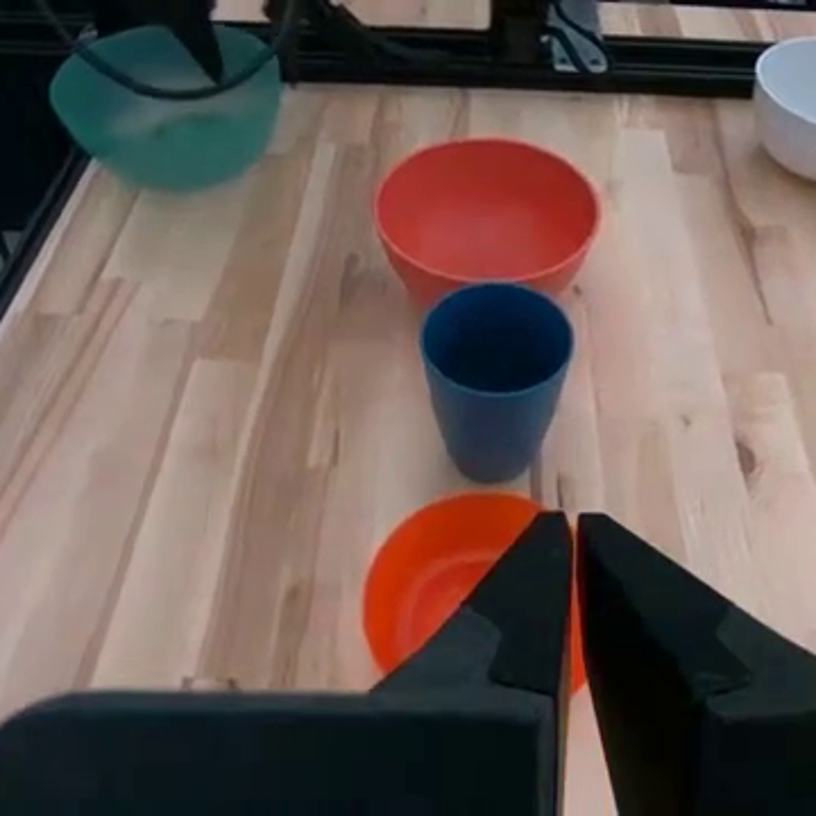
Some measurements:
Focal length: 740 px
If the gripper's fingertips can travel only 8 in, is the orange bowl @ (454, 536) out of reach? Yes
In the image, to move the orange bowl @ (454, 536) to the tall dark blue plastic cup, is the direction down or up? Up
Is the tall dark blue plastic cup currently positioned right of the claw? No
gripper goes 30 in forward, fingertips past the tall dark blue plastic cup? Yes
